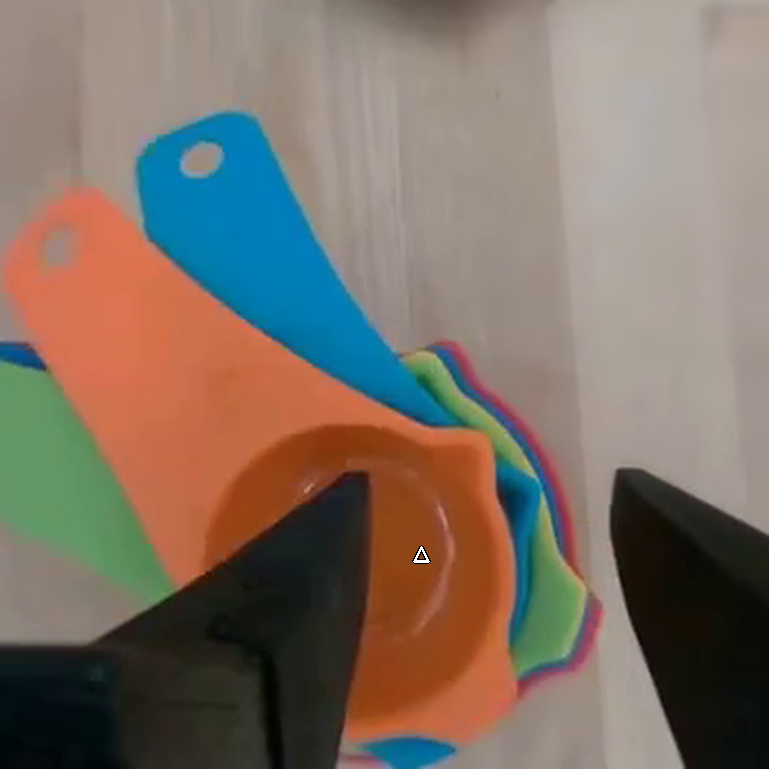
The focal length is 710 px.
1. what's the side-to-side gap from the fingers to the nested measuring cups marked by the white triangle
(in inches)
Roughly 0.4 in left.
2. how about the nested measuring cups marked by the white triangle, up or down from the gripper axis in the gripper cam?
Direction: down.
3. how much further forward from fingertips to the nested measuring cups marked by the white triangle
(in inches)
About 0.8 in along the axis.
